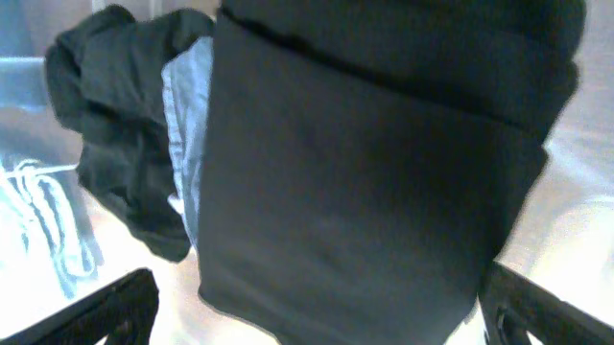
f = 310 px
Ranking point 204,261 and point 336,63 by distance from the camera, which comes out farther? Point 204,261 is farther.
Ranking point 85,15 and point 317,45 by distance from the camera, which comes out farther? Point 85,15 is farther.
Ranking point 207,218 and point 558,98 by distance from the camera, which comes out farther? Point 207,218 is farther.
